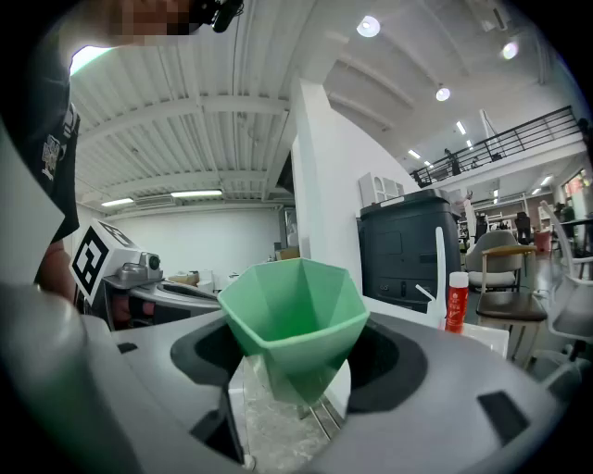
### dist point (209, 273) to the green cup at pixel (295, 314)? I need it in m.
4.24m

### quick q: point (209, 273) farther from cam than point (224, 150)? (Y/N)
Y

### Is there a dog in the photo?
No, there isn't.

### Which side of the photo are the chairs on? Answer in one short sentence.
The chairs are on the right side.

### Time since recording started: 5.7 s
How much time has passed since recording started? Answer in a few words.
5.7 seconds

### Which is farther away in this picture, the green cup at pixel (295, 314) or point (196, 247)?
Point (196, 247)

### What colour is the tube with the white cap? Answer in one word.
Red

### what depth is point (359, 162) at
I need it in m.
2.21m

